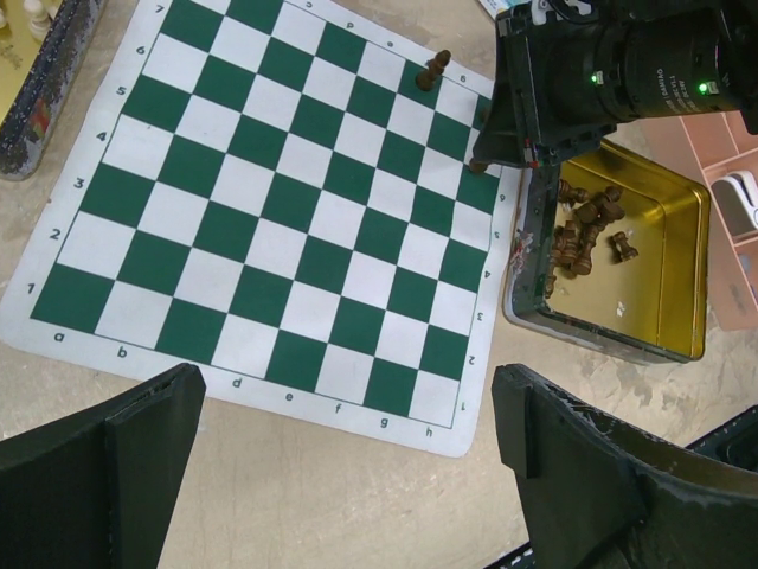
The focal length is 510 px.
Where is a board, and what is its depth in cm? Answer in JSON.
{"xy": [270, 242], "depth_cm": 37.0}
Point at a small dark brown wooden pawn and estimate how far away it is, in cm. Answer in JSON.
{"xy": [434, 70], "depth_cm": 42.0}
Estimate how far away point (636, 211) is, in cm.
50.1
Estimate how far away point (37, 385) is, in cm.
30.4
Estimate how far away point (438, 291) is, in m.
0.411
